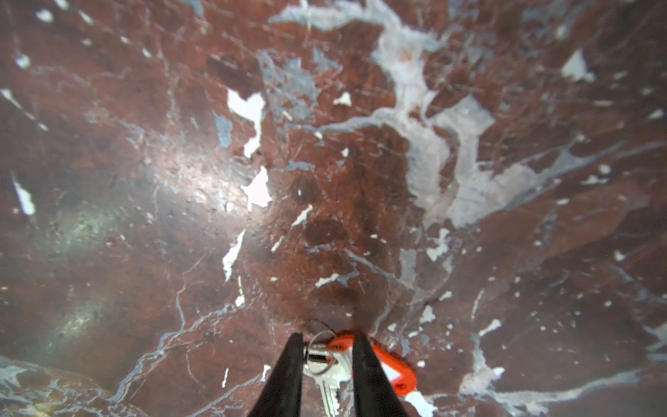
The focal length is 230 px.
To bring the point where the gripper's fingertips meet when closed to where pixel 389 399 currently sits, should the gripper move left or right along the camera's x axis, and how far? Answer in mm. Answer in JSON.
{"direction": "right", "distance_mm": 18}

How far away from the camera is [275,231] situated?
3.31 inches

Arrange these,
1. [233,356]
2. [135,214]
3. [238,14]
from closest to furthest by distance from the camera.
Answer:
[238,14], [135,214], [233,356]

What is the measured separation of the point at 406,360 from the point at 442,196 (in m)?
0.078

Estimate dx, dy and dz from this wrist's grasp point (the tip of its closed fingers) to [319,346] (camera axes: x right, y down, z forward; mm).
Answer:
(-2, 7, 11)

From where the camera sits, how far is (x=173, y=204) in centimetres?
8.1

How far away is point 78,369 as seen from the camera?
0.396 feet

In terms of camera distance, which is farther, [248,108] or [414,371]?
[414,371]

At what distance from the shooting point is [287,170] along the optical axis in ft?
0.247

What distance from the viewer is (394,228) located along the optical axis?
0.082m

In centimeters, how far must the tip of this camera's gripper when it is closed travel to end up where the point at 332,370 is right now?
2.1

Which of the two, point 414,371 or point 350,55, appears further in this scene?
point 414,371

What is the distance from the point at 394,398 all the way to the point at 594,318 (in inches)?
3.84

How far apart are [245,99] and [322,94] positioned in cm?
2.2

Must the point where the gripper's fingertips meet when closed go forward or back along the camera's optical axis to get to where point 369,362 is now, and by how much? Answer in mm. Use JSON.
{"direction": "back", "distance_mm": 20}

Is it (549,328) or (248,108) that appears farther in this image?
(549,328)

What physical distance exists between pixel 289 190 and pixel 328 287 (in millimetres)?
40

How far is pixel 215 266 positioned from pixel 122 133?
51 mm

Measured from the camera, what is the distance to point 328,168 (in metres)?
0.074

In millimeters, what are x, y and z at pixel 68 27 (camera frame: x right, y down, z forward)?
(-67, -45, 62)

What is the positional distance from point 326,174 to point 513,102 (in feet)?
0.184

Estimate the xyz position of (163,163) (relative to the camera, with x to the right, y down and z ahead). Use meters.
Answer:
(-0.052, -0.014, 0.076)

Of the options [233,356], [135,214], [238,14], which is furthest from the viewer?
[233,356]

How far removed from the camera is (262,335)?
106mm

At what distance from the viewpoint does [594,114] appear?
0.216 ft

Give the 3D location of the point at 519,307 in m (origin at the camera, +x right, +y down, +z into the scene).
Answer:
(0.079, 0.037, 0.095)

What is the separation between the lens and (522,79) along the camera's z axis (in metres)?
0.063
